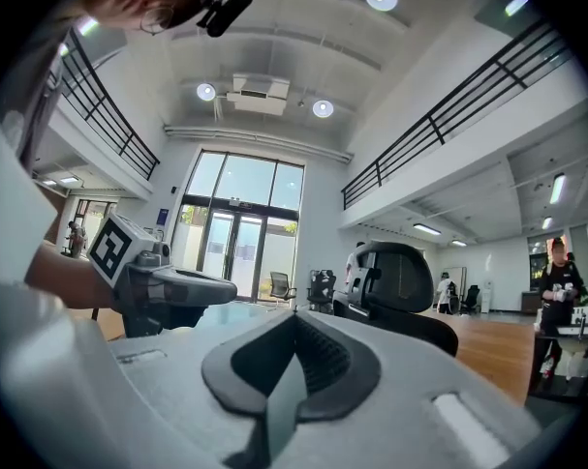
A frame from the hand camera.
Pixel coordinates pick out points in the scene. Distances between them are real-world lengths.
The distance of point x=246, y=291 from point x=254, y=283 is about 0.3 metres.
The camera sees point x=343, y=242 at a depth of 4.3 metres.
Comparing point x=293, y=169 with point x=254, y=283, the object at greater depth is point x=293, y=169.
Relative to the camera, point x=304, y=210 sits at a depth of 4.3 metres.
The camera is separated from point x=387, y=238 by 4.7 metres.
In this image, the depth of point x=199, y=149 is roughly 4.0 metres.
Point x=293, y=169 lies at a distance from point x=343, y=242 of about 2.9 metres.
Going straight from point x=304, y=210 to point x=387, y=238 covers 3.2 metres.
